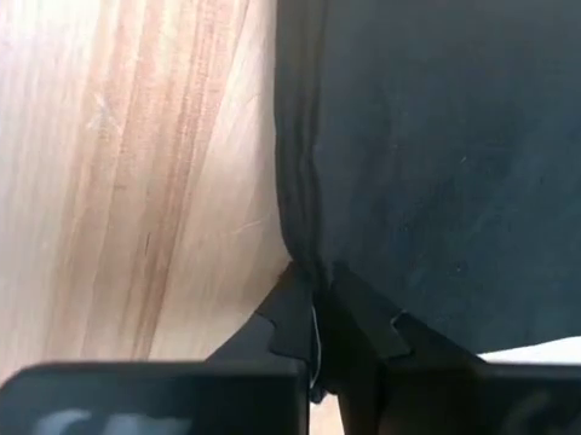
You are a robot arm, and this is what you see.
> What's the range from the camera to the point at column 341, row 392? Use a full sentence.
The depth of the point at column 341, row 392 is 0.079 m.
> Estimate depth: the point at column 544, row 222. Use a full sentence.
The point at column 544, row 222 appears at a camera distance of 0.125 m.
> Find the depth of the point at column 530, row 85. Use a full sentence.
The point at column 530, row 85 appears at a camera distance of 0.113 m.
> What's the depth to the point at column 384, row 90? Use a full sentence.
The depth of the point at column 384, row 90 is 0.102 m.
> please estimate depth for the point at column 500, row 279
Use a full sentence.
The distance between the lens and the point at column 500, row 279 is 0.123 m.
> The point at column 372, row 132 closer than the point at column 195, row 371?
nope
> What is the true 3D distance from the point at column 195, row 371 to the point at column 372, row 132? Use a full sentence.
As the crow flies, the point at column 195, row 371 to the point at column 372, row 132 is 0.082 m.
